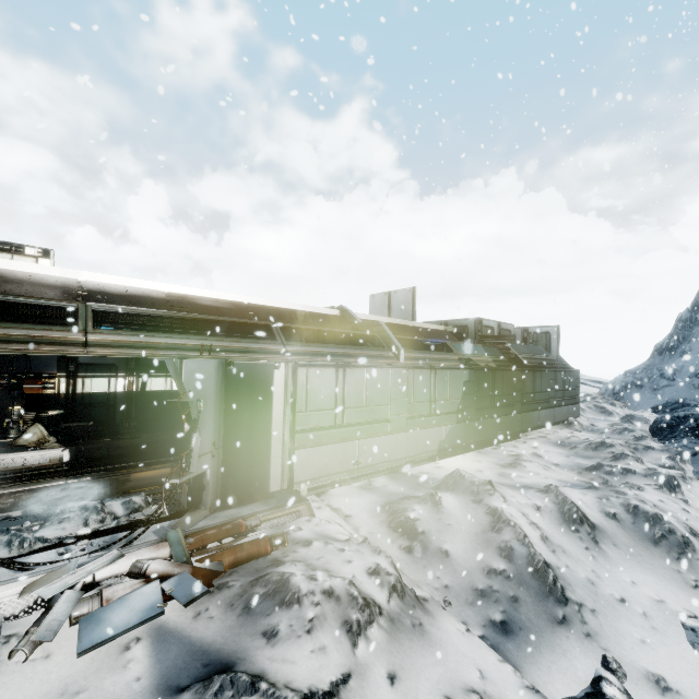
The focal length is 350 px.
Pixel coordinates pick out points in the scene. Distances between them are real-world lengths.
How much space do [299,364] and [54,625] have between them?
16.5 ft

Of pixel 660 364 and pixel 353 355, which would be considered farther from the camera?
pixel 660 364

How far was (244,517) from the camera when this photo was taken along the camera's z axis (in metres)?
6.05

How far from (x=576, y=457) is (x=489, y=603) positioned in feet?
30.4

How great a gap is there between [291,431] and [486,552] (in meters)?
4.26

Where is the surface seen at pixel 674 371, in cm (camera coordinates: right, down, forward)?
(2593, 179, 2789)

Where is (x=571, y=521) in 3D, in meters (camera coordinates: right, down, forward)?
(4.43, 3.43, 6.97)

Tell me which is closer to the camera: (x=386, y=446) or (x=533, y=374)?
(x=386, y=446)

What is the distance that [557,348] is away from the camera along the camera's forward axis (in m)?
17.9

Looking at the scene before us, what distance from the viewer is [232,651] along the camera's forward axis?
3627mm

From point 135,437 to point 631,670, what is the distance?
12751mm

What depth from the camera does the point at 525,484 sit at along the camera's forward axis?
8.88 m

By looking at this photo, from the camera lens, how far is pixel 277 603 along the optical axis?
4016mm

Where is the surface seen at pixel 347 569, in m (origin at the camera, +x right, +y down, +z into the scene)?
(-0.02, 2.93, 4.66)

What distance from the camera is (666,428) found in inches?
666

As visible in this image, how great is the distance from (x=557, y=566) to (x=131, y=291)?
9867 mm

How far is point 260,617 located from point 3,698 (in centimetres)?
227

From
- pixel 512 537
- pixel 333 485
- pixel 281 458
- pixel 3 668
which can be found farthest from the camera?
pixel 333 485

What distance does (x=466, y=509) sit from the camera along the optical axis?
704 cm

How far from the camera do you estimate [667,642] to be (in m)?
4.85

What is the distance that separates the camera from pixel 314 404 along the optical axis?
7.72 metres

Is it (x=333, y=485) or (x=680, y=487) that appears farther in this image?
(x=680, y=487)

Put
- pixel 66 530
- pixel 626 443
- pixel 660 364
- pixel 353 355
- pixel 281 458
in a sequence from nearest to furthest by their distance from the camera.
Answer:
pixel 66 530
pixel 281 458
pixel 353 355
pixel 626 443
pixel 660 364
